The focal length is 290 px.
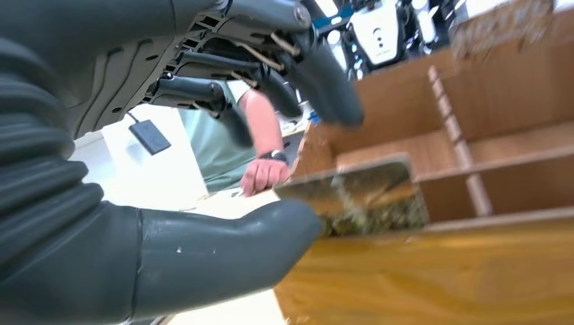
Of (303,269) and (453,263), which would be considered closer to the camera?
(453,263)

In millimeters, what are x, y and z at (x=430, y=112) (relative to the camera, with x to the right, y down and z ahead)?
(116, -44, 238)

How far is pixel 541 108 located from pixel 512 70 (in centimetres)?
3.2

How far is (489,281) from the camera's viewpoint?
0.357ft

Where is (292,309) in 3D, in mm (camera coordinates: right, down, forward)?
(3, 74, 151)

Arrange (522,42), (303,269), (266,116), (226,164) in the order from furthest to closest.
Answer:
(226,164), (266,116), (522,42), (303,269)

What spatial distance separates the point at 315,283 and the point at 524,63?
0.19m

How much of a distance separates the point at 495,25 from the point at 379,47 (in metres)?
2.04

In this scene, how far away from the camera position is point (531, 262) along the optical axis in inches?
4.01

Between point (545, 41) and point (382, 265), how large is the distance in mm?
180

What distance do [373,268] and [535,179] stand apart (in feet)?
0.25

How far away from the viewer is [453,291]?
115mm

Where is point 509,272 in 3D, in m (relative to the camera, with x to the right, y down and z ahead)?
(0.081, 0.039, 0.105)

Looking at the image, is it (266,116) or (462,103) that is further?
(266,116)

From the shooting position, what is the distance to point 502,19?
0.18m

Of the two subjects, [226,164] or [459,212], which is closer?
[459,212]

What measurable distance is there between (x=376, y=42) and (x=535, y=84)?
2.05m

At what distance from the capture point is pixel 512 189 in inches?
4.94

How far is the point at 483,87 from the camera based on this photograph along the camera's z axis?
7.79 inches

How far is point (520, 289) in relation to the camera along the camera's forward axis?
0.347 feet

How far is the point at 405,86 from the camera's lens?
0.24m

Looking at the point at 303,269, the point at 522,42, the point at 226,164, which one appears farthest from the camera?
the point at 226,164

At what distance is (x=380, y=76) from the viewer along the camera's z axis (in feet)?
0.80
